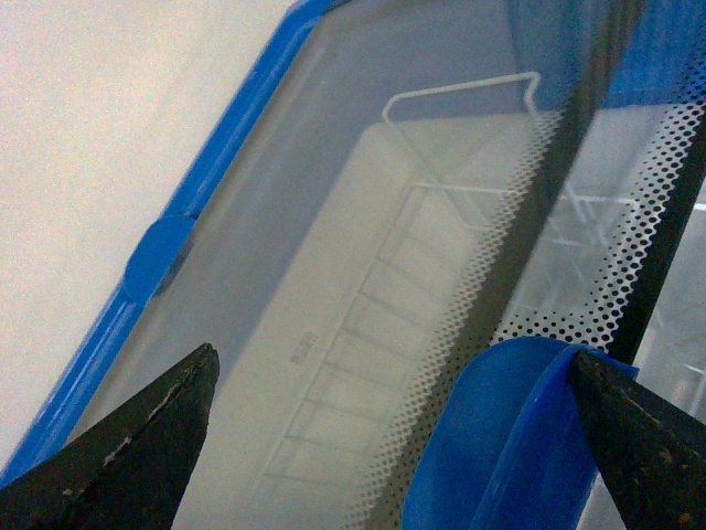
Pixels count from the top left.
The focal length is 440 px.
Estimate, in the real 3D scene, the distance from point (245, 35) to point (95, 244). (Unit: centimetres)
about 24.2 cm

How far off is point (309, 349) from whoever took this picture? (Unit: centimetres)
about 43.7 cm

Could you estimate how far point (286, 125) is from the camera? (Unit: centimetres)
about 38.4 cm

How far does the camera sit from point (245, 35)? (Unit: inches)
about 16.8 in

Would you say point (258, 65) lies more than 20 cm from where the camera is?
yes

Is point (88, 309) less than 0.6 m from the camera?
yes

